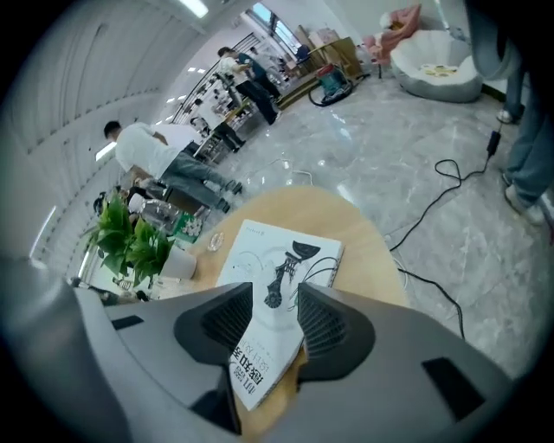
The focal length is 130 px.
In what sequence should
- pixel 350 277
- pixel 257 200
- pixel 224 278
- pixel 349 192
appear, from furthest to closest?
1. pixel 349 192
2. pixel 257 200
3. pixel 224 278
4. pixel 350 277

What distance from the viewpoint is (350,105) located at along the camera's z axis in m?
1.036

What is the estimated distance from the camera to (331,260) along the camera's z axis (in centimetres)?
12.6

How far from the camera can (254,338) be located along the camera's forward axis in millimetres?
129

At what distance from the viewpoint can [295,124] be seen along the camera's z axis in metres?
1.566

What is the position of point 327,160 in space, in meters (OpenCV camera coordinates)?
(0.385, -0.450, 0.908)

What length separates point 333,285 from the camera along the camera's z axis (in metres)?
0.118

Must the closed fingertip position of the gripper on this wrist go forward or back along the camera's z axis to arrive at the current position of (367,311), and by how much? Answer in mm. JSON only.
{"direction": "back", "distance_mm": 53}

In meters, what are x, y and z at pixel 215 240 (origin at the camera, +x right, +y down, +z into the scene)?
(-0.159, 0.052, 0.320)

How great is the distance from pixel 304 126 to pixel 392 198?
1.374 meters

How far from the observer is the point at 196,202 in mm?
2029

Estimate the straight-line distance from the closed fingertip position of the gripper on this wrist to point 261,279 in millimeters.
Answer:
64

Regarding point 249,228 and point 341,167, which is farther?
point 341,167

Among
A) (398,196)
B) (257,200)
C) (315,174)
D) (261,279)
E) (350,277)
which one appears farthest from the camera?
(315,174)

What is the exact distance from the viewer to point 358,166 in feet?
2.342

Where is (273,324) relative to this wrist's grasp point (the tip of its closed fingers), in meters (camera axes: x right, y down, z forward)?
(0.003, 0.066, 0.021)

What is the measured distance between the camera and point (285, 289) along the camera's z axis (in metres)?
0.139

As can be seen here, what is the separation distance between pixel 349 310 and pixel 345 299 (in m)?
0.012

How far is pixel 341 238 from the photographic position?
0.135m

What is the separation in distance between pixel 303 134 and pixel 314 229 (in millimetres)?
1530

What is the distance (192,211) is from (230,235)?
234.7 centimetres

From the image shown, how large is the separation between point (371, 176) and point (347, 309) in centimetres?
81.3

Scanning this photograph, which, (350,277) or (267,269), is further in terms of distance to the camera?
(267,269)

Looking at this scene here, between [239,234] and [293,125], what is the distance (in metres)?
1.961

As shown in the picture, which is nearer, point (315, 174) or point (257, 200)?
point (257, 200)

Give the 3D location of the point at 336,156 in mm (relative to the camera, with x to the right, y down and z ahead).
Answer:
(441, -473, 870)

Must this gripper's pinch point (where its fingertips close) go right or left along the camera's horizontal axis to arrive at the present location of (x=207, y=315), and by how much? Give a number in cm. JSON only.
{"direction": "left", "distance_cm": 2.8}
